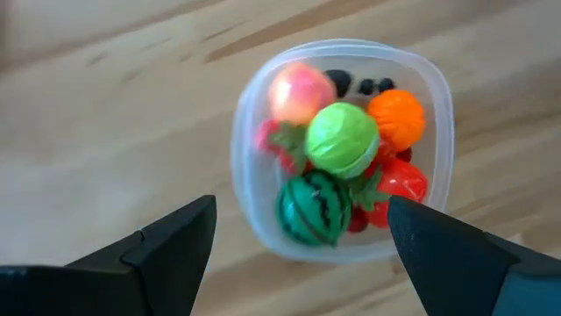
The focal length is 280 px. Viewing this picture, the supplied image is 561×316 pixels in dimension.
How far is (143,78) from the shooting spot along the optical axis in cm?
23.7

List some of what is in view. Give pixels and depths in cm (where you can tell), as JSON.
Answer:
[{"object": "striped green ball", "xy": [311, 211], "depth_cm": 20.5}, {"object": "orange ball", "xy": [396, 115], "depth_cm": 21.7}, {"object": "light green ball", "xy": [342, 141], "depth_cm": 18.6}, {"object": "tupperware", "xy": [252, 130]}]

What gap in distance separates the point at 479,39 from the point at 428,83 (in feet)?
0.214

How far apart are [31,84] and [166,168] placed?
12.5 cm

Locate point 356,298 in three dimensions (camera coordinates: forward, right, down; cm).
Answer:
(28.2, 7.3, 13.8)

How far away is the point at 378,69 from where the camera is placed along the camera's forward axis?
26.2cm

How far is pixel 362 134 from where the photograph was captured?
0.611 feet

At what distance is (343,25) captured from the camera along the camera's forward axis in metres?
0.253

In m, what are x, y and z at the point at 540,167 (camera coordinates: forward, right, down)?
(0.291, 0.267, 0.007)

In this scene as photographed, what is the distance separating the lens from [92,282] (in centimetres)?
4.5

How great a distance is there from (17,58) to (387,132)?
0.299 meters

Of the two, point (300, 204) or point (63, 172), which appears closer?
point (300, 204)

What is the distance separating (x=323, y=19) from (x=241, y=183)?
0.162m

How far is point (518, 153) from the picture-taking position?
28.6cm

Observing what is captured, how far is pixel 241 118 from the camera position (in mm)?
250

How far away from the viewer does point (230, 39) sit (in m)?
0.242

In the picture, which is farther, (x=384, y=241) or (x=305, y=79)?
(x=384, y=241)
